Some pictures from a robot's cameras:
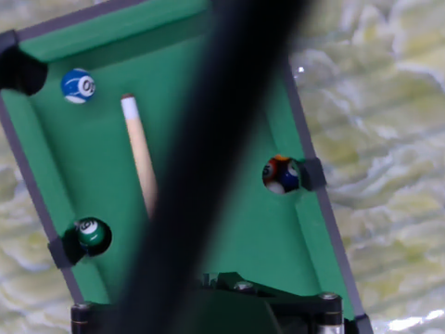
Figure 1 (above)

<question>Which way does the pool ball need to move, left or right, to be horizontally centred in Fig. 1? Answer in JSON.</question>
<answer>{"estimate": "right"}</answer>
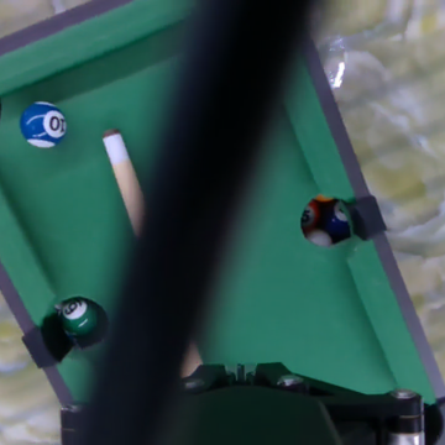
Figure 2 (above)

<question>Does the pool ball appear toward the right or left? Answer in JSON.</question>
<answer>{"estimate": "left"}</answer>
